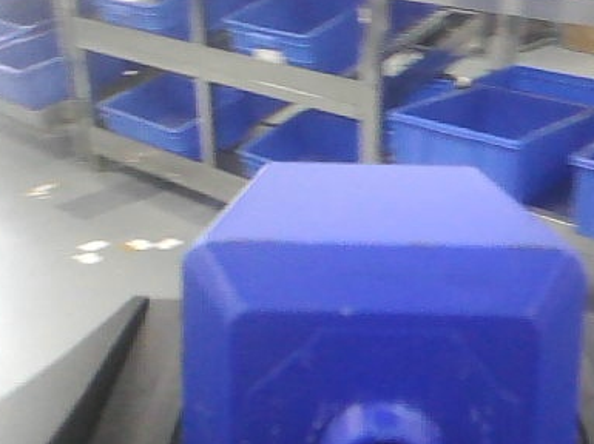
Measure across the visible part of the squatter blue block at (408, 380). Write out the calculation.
Physical size ≈ 4.3 cm
Edge pixels: (183, 375), (577, 385)
Apparent size = √((577 − 183)² + (385 − 375)²) = 394 px
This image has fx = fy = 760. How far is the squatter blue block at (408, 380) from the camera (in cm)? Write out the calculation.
Depth = focal length × physical size ÷ apparent size = 760 × 4.3 ÷ 394 = 8.3 cm
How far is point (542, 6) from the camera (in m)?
1.59
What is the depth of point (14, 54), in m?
2.85
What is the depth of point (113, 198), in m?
2.55
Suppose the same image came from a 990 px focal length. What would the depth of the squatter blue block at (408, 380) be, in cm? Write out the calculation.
Depth = focal length × physical size ÷ apparent size = 990 × 4.3 ÷ 394 = 10.8 cm
